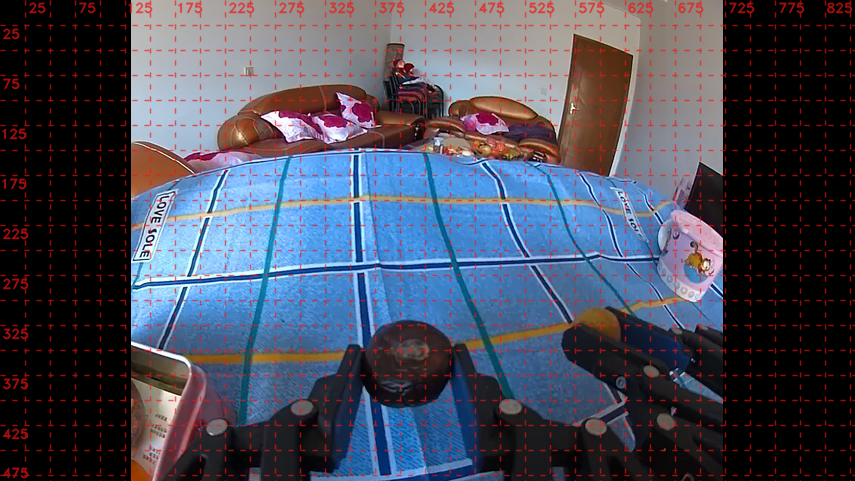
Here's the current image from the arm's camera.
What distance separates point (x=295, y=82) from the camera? 243 centimetres
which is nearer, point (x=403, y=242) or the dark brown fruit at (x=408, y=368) The dark brown fruit at (x=408, y=368)
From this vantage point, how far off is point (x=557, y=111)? 348 centimetres
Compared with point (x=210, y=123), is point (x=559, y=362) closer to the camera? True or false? True
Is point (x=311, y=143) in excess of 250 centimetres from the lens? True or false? False
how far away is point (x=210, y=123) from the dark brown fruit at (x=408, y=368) 257 centimetres
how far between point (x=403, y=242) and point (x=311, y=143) 189 centimetres
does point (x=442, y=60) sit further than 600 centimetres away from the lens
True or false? False
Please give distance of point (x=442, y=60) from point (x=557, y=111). 175 centimetres
